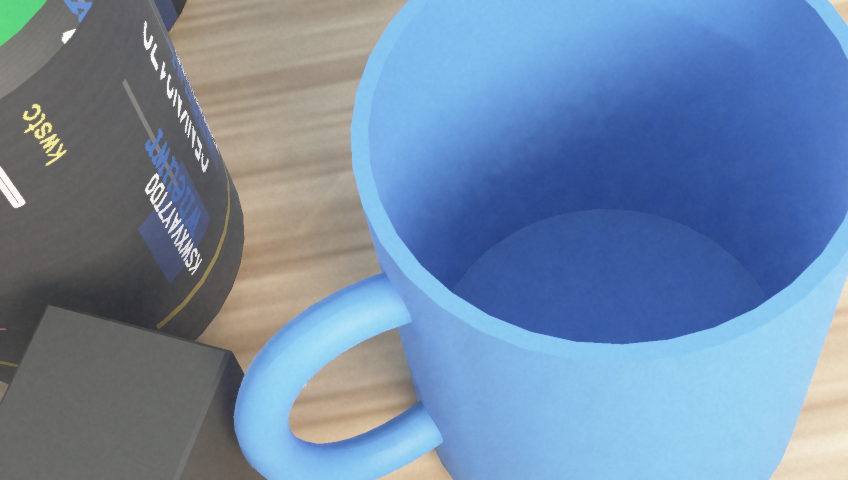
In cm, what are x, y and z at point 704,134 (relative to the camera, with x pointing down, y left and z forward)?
(-2.3, -6.0, 30.6)

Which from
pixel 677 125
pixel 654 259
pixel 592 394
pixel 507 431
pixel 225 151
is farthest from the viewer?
pixel 225 151

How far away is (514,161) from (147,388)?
0.102 meters

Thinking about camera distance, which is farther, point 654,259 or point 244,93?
point 244,93

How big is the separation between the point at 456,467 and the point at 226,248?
7.7cm

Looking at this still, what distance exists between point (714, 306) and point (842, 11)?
95mm

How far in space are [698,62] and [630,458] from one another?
0.082 meters

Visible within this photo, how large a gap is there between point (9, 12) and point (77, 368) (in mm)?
69

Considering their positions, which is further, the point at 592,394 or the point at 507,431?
the point at 507,431

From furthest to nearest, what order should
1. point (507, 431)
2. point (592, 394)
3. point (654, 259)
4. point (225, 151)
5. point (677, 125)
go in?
point (225, 151) > point (654, 259) > point (677, 125) > point (507, 431) > point (592, 394)

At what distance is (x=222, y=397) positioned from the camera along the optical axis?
0.266 meters

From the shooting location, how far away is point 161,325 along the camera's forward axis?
0.325 metres

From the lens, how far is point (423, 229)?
30.4 cm

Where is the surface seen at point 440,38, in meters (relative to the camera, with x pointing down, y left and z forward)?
(-0.037, -0.003, 0.266)

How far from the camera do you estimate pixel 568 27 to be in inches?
11.15

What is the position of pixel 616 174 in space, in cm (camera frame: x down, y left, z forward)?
(-1.5, -4.5, 33.3)

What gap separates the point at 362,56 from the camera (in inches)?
15.05

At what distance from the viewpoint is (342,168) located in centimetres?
36.6

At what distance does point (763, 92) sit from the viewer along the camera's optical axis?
27.8 cm

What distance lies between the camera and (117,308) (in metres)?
0.309

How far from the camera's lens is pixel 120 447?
258mm

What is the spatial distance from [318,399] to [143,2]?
0.353 ft
